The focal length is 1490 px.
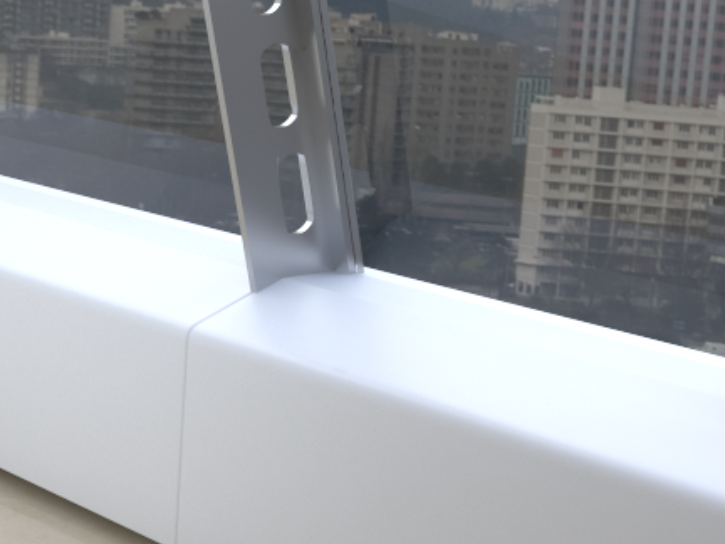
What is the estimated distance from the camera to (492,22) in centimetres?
337

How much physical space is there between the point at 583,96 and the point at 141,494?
1568 millimetres

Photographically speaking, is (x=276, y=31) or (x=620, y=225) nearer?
(x=620, y=225)

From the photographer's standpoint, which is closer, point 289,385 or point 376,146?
point 289,385

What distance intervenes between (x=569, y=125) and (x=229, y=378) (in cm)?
103

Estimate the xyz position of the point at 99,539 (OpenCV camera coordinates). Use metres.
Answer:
(-0.69, 0.71, 4.03)

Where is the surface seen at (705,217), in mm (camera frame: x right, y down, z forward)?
(738, -117, 3169)

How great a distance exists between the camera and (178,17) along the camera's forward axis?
4.15 metres

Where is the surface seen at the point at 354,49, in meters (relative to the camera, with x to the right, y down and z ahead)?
(-0.02, -0.56, 3.72)

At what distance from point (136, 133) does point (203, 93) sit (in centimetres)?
39

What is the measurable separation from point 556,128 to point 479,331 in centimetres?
51

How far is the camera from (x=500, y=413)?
123 inches

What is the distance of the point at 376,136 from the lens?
3.78m

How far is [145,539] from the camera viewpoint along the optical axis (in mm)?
4046

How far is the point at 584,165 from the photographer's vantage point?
3345mm

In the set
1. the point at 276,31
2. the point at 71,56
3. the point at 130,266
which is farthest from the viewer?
the point at 71,56

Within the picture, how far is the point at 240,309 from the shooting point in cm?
378

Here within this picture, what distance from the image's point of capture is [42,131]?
485 centimetres

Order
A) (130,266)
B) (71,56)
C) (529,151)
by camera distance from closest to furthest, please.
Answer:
(529,151)
(130,266)
(71,56)

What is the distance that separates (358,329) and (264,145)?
553 millimetres

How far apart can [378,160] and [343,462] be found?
83 centimetres

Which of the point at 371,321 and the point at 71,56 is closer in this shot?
the point at 371,321

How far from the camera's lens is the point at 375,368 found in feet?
11.1
